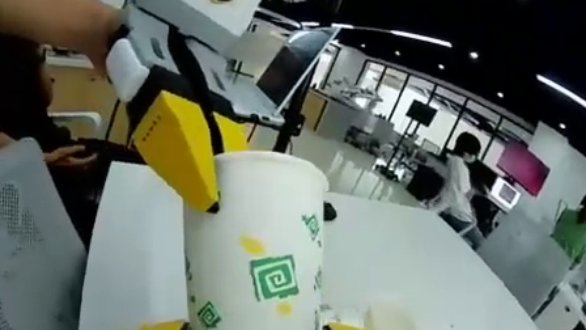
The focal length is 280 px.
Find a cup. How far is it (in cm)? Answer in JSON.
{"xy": [254, 254], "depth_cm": 9.7}
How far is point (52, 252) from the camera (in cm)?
24.7
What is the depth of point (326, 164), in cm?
371.4
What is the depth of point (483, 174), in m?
3.233
